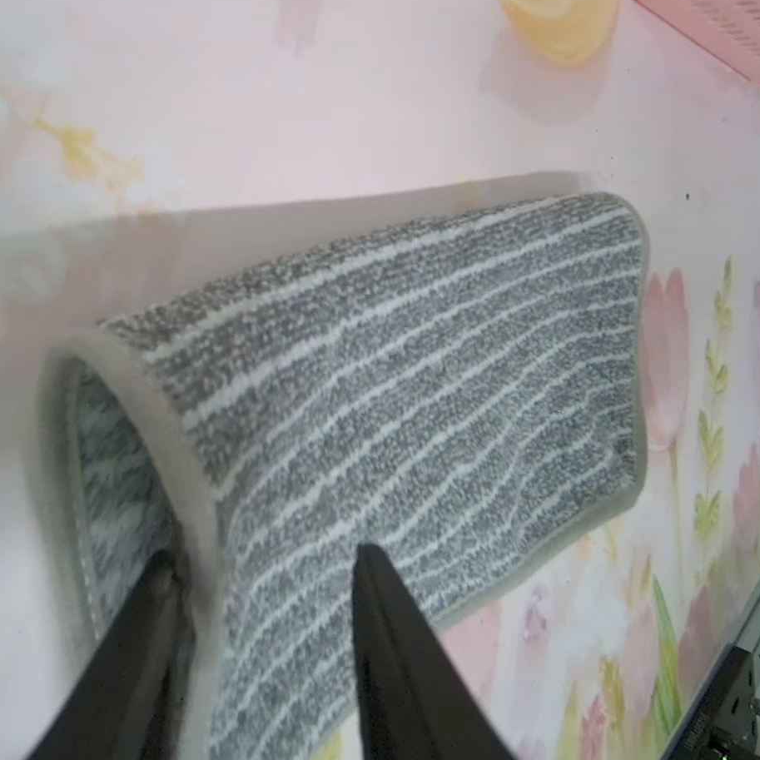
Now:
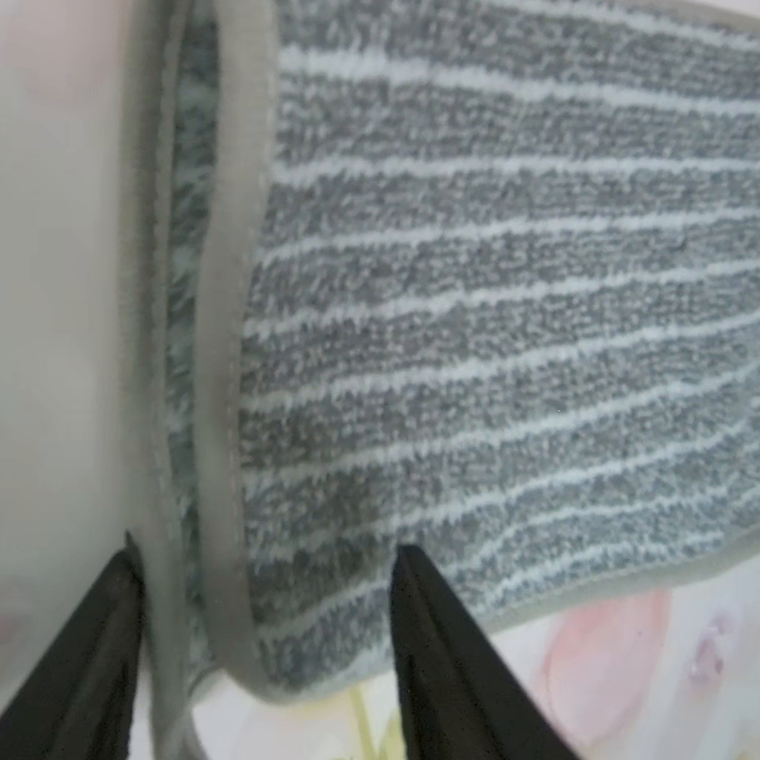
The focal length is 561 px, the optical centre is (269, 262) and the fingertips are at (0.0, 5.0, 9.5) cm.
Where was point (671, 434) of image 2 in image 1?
[466, 504]
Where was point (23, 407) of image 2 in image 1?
out of view
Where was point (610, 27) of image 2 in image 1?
[368, 267]
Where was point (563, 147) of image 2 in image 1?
[360, 353]
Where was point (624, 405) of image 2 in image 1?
[433, 500]
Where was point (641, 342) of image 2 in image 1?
[433, 448]
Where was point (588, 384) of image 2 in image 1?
[409, 499]
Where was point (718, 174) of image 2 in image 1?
[457, 314]
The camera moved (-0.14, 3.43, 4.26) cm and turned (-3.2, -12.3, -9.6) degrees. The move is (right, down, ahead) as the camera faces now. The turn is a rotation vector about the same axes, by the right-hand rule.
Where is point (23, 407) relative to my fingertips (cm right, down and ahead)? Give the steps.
Match in image 1: out of view, so can't triangulate
Estimated depth ≈ 8.7 cm
Right of the camera = (x - centre x) * depth / focal length = (23 - 269) * 8.7 / 561 = -3.8 cm
Down from the camera = (y - centre y) * depth / focal length = (407 - 262) * 8.7 / 561 = 2.2 cm
Offset = (right, down, depth) - fingertips = (-3.8, 2.2, 8.7) - (0.0, 5.0, 9.5) = (-3.8, -2.8, -0.8) cm
Between the fingers? no
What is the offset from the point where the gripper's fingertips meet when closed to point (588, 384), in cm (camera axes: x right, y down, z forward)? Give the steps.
Match in image 1: (409, 499)
Lens distortion: small, but non-square pixels can throw off triangulation
Estimated depth ≈ 12.1 cm
Right of the camera = (x - centre x) * depth / focal length = (588 - 269) * 12.1 / 561 = 6.9 cm
Down from the camera = (y - centre y) * depth / focal length = (384 - 262) * 12.1 / 561 = 2.6 cm
Offset = (right, down, depth) - fingertips = (6.9, 2.6, 12.1) - (0.0, 5.0, 9.5) = (6.9, -2.4, 2.6) cm
Between the fingers? no
